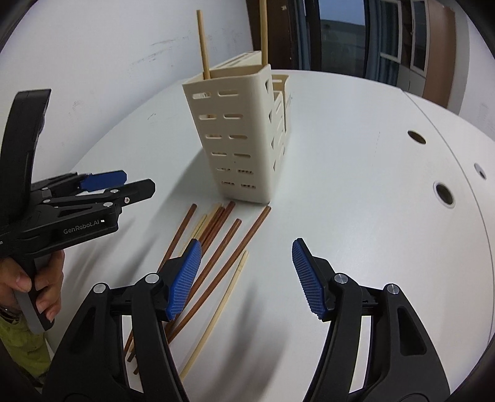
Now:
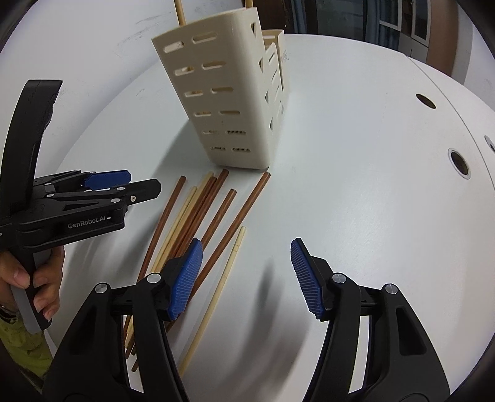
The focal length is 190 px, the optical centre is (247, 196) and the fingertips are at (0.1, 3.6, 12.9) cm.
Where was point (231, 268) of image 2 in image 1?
[234, 285]
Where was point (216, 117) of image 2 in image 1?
[230, 158]
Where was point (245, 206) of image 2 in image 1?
[249, 233]
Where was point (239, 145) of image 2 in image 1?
[246, 182]
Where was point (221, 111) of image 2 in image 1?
[234, 153]
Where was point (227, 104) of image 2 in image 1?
[240, 149]
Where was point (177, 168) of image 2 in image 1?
[189, 197]
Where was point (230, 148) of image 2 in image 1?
[238, 184]
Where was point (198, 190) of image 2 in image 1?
[208, 217]
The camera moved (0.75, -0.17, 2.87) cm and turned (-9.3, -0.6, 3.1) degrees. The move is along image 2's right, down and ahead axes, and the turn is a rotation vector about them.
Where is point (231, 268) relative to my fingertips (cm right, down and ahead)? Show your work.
Same point in image 1: (234, 285)
Lens distortion: too large to triangulate
Depth by eye: about 16.4 cm
Right of the camera: about -1.4 cm
Down from the camera: about 6.6 cm
Offset = (right, down, depth) - fingertips = (-1.4, 6.6, 16.4) - (0.1, 3.6, 12.9) = (-1.5, 3.0, 3.5) cm
Is that point where the fingertips would close? no
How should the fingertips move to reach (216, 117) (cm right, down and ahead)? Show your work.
Same point in image 1: (230, 158)
Lens distortion: too large to triangulate
Depth by eye: about 14.5 cm
Right of the camera: about -2.5 cm
Down from the camera: about -6.5 cm
Offset = (right, down, depth) - fingertips = (-2.5, -6.5, 14.5) - (0.1, 3.6, 12.9) = (-2.6, -10.1, 1.6) cm
Is that point where the fingertips would close? no
